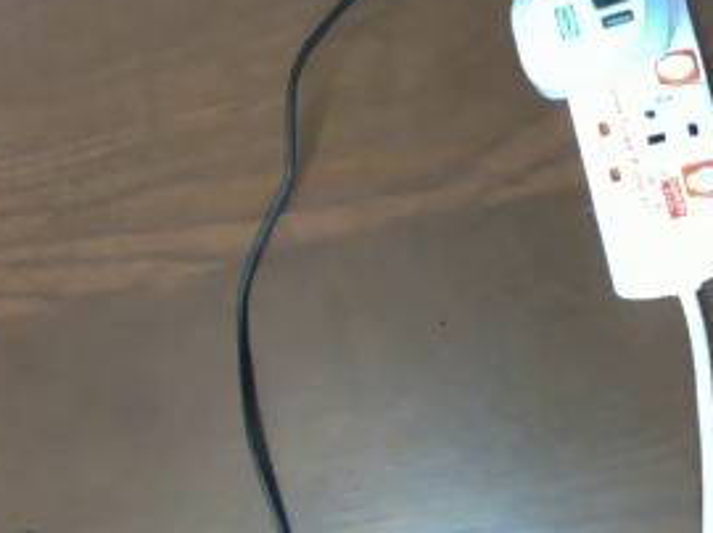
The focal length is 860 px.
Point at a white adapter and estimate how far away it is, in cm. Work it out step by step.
Pixel: (613, 59)
Endpoints: (568, 101), (703, 64)
Apparent size = √((703 − 568)² + (101 − 64)²) = 140 px
Actual size ≈ 6.5 cm
Distance from the camera = focal length × actual size ÷ apparent size = 860 × 6.5 ÷ 140 = 39.9 cm
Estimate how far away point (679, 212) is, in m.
0.396
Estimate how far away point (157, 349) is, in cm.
47.1
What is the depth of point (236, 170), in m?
0.467
